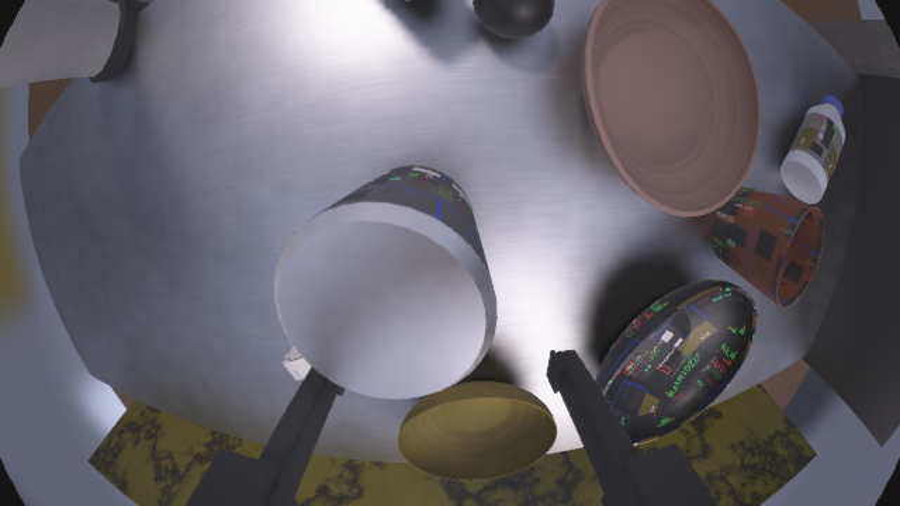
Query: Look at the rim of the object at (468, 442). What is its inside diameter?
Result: 12.9 centimetres.
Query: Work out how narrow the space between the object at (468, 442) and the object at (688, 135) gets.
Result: 15.1 centimetres.
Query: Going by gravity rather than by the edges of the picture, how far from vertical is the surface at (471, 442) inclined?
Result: 60°.
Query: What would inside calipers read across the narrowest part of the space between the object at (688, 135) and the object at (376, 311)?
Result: 7.5 centimetres.
